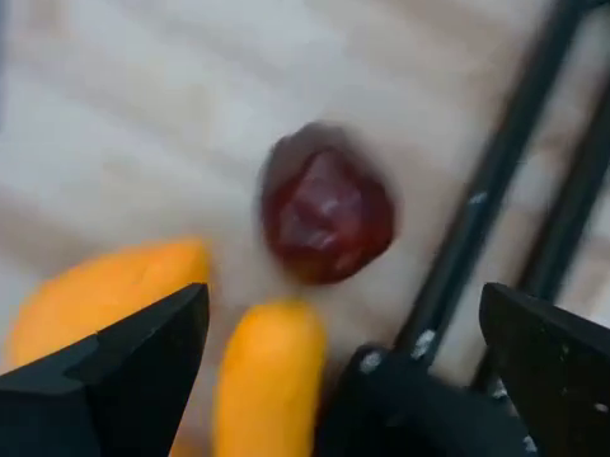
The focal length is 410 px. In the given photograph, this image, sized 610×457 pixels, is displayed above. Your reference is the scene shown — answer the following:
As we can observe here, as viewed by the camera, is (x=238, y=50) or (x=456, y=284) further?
(x=238, y=50)

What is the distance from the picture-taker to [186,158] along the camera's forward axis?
0.258 m

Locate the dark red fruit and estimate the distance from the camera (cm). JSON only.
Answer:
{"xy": [328, 215], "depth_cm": 19.2}

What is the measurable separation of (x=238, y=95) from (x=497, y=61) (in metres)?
0.176

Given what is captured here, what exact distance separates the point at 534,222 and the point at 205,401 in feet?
0.765

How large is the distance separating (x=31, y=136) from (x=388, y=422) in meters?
0.269

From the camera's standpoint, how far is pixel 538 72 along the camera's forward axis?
26.2 centimetres

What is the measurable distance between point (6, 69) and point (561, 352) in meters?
0.318

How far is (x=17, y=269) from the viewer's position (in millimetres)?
243

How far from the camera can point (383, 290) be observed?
0.841 ft

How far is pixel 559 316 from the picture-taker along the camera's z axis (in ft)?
0.277

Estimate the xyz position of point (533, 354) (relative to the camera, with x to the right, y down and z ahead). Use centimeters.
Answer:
(4.7, 2.6, 8.5)

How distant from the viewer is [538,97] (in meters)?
0.262

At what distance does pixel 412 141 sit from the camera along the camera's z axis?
10.60 inches

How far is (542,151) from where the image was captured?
0.893ft

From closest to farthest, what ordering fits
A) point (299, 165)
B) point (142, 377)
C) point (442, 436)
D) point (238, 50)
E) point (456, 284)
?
point (142, 377) < point (299, 165) < point (442, 436) < point (456, 284) < point (238, 50)

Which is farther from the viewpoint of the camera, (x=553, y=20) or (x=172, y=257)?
(x=553, y=20)

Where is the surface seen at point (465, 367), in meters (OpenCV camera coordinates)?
(0.098, 0.085, 0.252)
